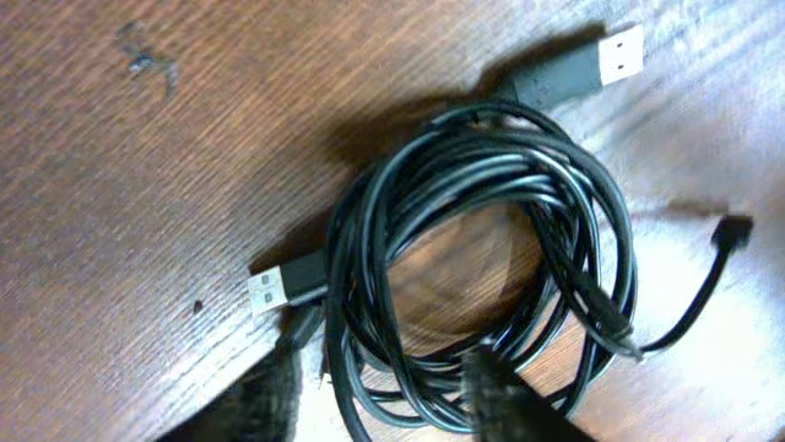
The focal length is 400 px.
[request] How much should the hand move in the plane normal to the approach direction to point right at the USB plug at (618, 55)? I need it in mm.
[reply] 66 to the right; 65 up
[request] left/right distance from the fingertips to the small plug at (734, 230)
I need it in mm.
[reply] 139 to the right
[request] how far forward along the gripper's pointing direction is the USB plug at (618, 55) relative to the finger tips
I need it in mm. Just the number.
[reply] 53
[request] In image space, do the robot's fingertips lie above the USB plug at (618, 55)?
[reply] no
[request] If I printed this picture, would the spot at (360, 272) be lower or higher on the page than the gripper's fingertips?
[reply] higher
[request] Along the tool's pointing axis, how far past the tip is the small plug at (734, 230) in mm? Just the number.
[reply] 72
